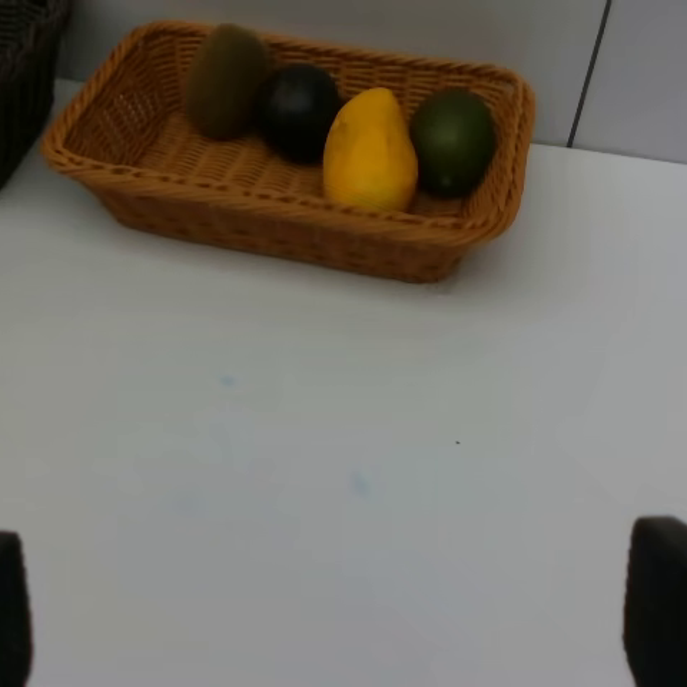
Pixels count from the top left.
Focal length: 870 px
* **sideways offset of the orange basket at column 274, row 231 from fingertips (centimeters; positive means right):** -0.8
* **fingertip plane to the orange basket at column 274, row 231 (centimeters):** 43.9
